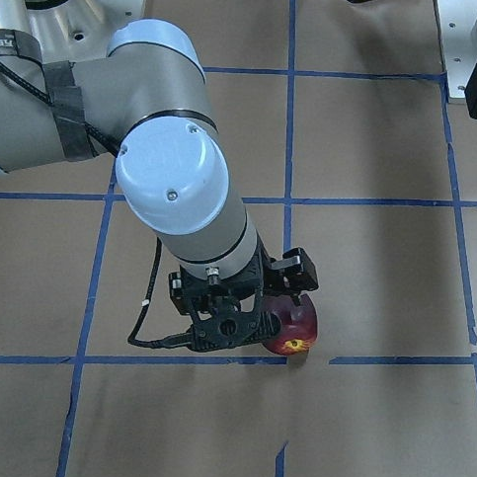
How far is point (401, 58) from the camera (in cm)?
110.6
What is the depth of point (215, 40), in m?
1.118
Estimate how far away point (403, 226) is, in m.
0.958
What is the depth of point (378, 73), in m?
1.099
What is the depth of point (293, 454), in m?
0.796
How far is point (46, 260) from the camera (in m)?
0.905
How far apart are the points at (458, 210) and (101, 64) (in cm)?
57.0
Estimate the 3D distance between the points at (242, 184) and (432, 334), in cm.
34.4
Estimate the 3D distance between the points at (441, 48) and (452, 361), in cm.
54.4
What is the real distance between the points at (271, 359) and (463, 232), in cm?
32.3
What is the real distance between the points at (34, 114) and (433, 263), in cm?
55.3
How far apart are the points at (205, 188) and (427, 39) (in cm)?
76.0
